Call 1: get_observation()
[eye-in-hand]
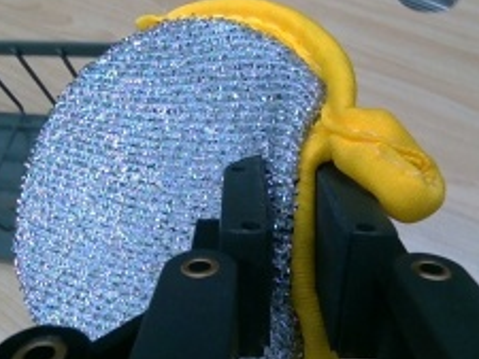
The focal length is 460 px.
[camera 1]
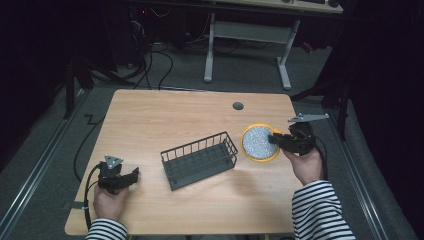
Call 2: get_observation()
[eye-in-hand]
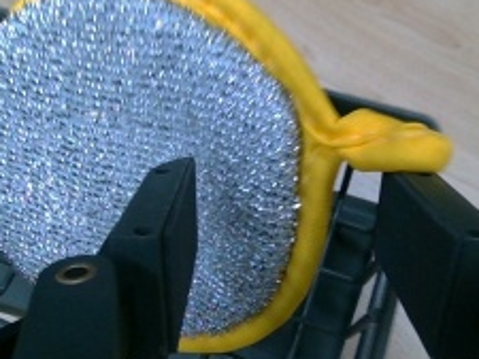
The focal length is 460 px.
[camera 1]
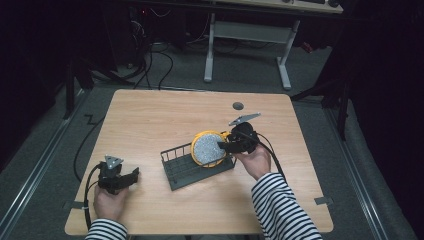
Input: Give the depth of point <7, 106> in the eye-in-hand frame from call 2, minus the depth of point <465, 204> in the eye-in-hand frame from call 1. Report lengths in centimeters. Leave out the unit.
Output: -14.1
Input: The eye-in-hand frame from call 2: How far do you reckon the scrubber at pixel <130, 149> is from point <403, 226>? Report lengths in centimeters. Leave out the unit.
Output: 7.4
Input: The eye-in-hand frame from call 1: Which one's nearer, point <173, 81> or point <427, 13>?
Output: point <173, 81>
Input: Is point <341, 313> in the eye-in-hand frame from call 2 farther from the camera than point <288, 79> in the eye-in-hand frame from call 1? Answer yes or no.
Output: Yes
